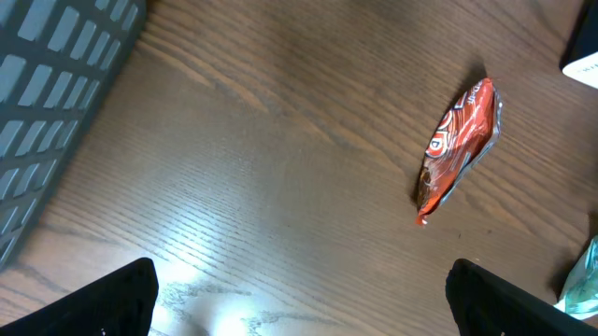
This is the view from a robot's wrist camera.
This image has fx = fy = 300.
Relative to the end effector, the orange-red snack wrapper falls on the right.
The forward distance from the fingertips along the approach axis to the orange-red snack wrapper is 22.8 cm.
